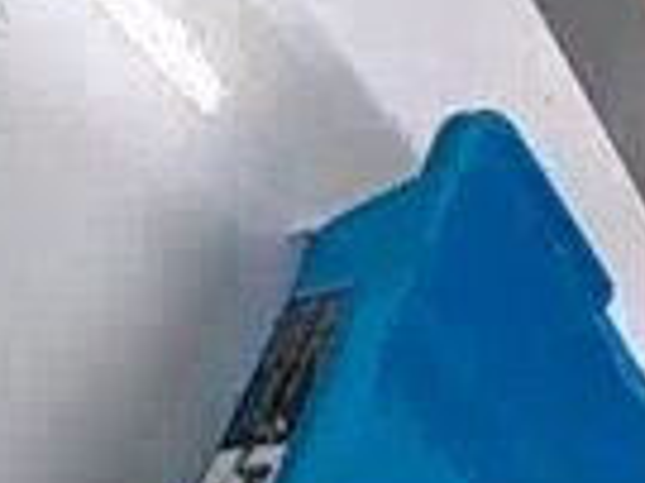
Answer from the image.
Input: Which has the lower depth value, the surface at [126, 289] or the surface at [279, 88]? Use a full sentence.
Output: Between the surface at [126, 289] and the surface at [279, 88], the lens is nearest to the surface at [126, 289].
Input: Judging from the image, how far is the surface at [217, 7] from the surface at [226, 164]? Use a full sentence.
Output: In the real scene, the surface at [217, 7] and the surface at [226, 164] are separated by 0.052 m, point to point.
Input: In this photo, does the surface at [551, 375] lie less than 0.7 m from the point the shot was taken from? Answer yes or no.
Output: Yes.
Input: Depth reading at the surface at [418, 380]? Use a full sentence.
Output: The surface at [418, 380] is at a depth of 0.414 m.
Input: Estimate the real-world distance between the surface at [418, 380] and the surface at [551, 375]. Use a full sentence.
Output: The Euclidean distance from the surface at [418, 380] to the surface at [551, 375] measures 0.060 m.
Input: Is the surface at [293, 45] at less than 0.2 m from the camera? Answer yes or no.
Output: No.
